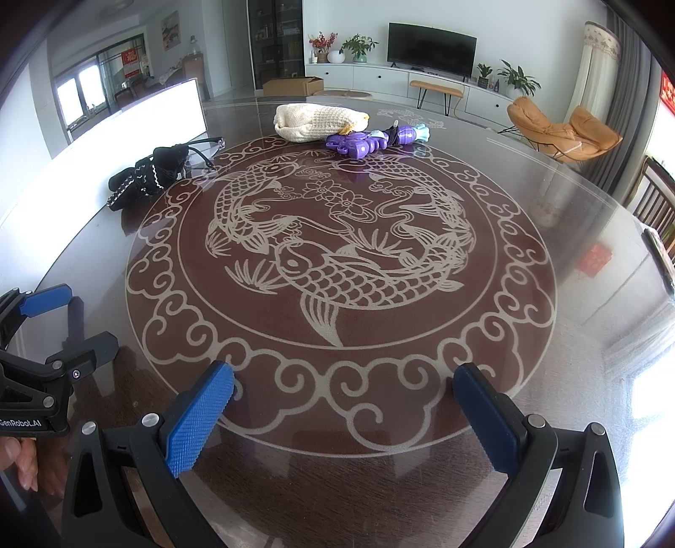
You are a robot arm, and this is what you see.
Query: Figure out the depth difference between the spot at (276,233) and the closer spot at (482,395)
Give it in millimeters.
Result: 89
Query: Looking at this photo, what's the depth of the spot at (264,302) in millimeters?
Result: 137
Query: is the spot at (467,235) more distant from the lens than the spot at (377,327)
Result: yes
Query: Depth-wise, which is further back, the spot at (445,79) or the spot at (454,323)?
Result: spot at (445,79)
